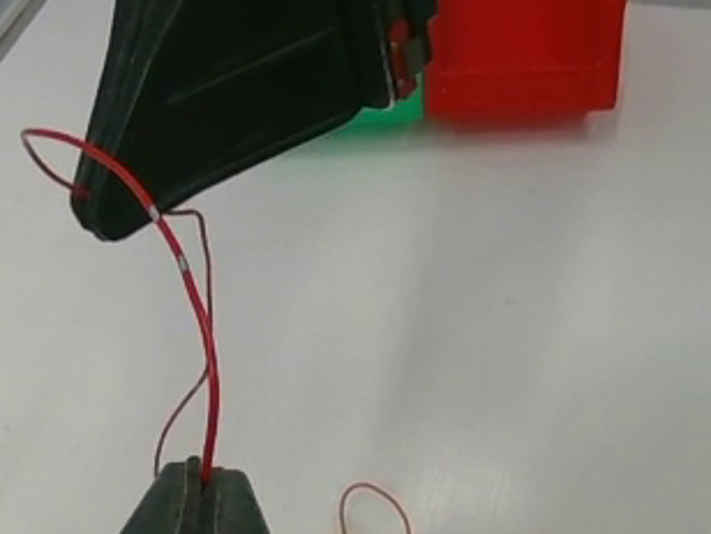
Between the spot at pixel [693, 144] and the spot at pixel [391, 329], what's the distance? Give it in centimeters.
23.9
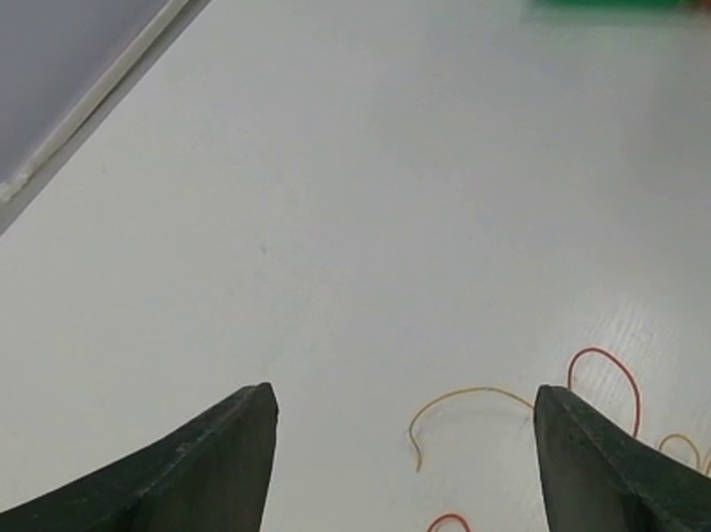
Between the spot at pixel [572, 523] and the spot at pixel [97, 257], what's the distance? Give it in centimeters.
45.4
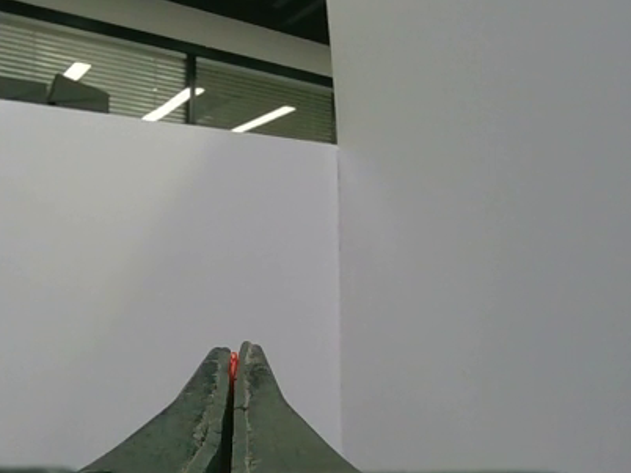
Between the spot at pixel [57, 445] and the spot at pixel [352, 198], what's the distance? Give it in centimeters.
51.6
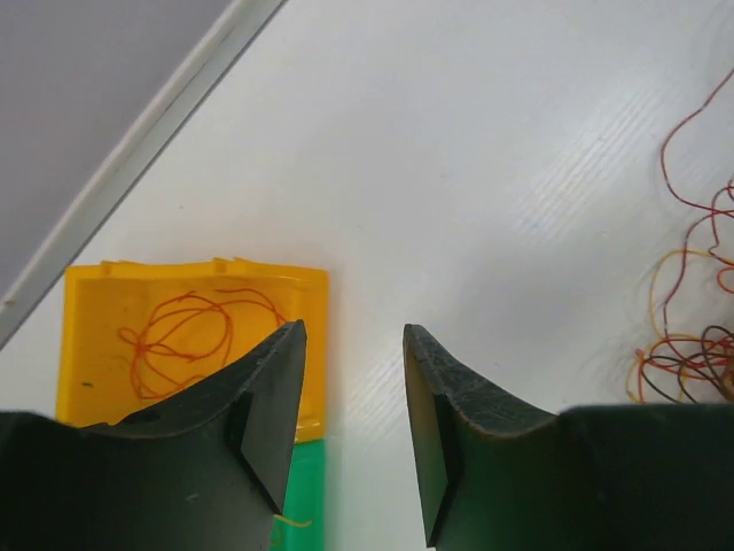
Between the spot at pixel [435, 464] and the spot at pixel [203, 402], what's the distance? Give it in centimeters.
4.3
